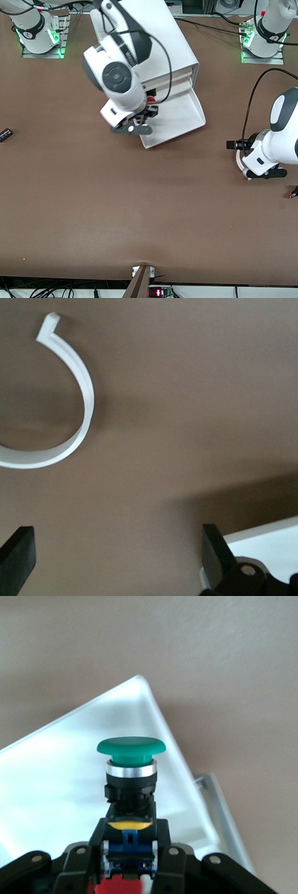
Q1. To aim the TCP right at the white curved plastic strip at pixel 87,396, is that up or down in the image?
A. up B. down
A1. A

Q2. From the wrist camera, does the white curved plastic strip at pixel 87,396 show up left or right of the gripper?
A. right B. left
A2. B

Q3. How far in the gripper's pointing direction does the white curved plastic strip at pixel 87,396 lie beyond the fingertips?
A. 29.0 centimetres B. 13.4 centimetres
A3. B

